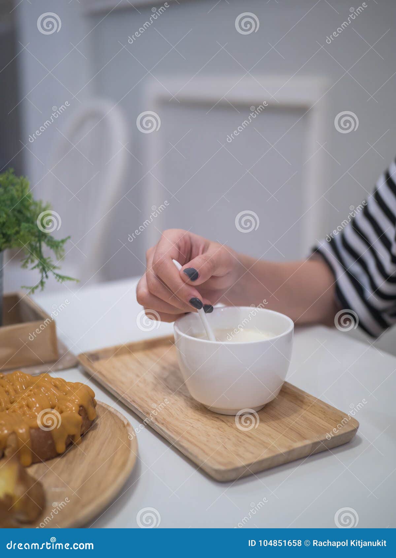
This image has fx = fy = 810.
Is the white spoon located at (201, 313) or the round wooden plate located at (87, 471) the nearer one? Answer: Closer: the round wooden plate
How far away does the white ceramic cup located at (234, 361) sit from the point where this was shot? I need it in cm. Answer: Its depth is about 66.7 centimetres.
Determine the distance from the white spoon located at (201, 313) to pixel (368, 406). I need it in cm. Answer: My estimate is 17.0 centimetres.
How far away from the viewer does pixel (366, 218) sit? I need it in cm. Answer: It's roughly 96.2 centimetres from the lens.
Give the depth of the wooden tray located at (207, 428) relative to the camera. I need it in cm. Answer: Depth: 66.9 centimetres.
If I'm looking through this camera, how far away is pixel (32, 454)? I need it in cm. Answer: 61.2 centimetres.
